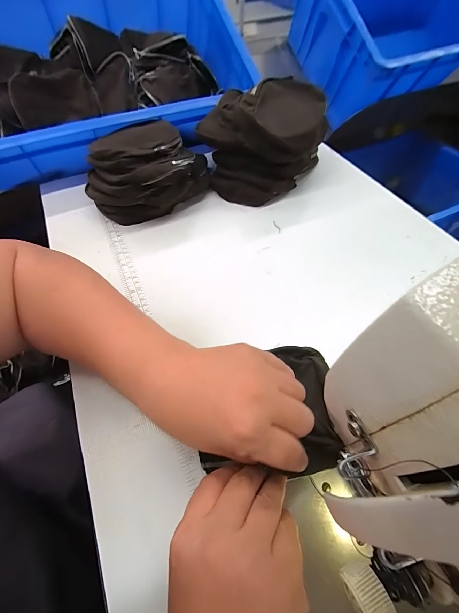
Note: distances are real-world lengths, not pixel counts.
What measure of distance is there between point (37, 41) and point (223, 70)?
1.333ft

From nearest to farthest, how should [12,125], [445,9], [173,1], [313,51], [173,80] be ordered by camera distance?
[12,125]
[173,80]
[173,1]
[313,51]
[445,9]

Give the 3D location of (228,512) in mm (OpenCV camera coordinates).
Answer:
(-1, 131, 176)

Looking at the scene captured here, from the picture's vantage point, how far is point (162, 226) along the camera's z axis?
42.3 centimetres

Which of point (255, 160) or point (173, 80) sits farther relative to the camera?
point (173, 80)

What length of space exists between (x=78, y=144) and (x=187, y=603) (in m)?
0.575

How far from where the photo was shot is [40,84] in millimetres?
493

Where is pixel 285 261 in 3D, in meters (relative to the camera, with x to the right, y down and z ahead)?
(0.082, -0.065, 0.402)

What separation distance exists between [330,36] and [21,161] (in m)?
0.783

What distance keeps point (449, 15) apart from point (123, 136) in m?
1.097

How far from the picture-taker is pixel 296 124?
424mm

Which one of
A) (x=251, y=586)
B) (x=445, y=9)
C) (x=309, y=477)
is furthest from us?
(x=445, y=9)

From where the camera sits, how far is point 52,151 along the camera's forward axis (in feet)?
1.502

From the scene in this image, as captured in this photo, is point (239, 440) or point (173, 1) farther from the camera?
point (173, 1)

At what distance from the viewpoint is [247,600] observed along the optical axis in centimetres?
14.2

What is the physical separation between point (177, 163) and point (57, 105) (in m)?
0.302

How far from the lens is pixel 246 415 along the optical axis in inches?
6.98

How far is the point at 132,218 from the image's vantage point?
41.9 centimetres

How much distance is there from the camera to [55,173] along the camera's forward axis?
504 millimetres

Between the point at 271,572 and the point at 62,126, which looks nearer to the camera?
the point at 271,572

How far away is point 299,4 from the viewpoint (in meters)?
0.729

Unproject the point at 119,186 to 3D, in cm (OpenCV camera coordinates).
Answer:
(-15.1, -16.4, 38.0)

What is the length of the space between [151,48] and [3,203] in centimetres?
40.8
